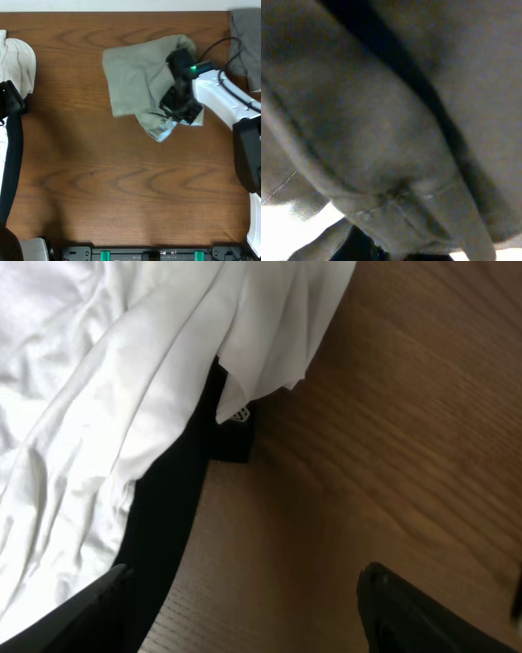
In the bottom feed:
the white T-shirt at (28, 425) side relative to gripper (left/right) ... Left
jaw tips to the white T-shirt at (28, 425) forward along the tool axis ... 5 inches
